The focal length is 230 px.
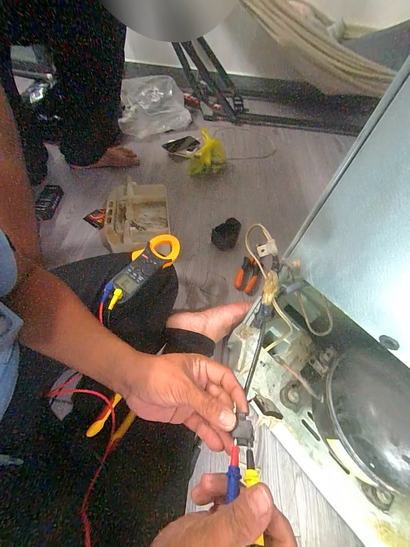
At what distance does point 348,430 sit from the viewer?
0.938 feet

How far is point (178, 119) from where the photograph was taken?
107.0 cm

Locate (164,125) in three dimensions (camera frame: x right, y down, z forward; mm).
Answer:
(-193, -698, 1066)

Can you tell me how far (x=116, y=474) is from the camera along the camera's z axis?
334mm

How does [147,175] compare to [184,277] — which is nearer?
[184,277]

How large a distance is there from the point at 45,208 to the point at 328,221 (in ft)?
2.685

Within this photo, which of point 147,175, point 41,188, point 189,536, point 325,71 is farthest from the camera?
point 325,71

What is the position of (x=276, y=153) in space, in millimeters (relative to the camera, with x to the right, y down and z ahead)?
(313, -533, 1018)

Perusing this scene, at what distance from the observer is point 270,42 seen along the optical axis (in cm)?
98.6

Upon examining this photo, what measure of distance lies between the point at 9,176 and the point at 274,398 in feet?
3.093

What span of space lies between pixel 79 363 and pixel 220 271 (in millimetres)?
444

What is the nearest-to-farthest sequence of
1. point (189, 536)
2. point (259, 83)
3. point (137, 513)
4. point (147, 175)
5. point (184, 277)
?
point (189, 536)
point (137, 513)
point (184, 277)
point (147, 175)
point (259, 83)

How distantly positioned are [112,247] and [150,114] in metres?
0.851

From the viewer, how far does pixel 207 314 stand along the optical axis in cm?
51.4

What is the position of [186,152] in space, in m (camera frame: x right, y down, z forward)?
(-0.081, -0.518, 0.968)

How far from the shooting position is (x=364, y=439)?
272 millimetres

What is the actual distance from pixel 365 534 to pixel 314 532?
7.5cm

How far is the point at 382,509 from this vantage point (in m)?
0.353

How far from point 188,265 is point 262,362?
0.321m

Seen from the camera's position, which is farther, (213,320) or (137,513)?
(213,320)

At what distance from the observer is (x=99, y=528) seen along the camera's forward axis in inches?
11.34

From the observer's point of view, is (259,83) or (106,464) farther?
(259,83)

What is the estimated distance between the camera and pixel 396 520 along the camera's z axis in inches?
13.54
